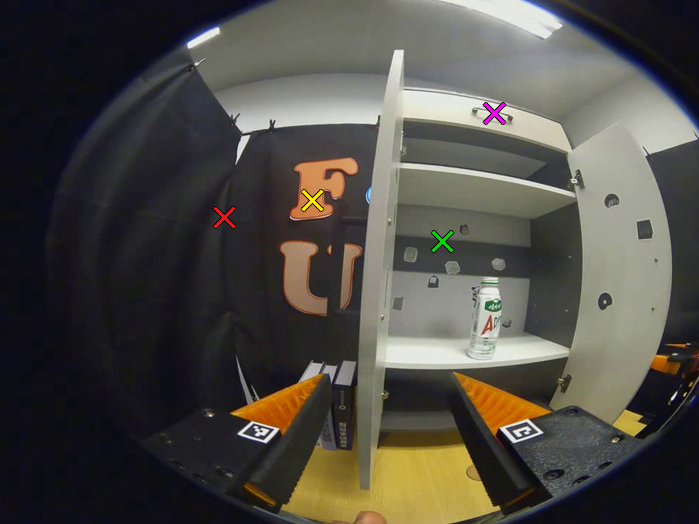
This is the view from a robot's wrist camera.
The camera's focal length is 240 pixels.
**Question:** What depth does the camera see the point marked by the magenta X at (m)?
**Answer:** 0.405m from the camera.

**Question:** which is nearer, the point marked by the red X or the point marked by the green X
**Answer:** The point marked by the green X is nearer the lens.

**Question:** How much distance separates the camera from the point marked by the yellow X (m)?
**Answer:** Maybe 0.909m.

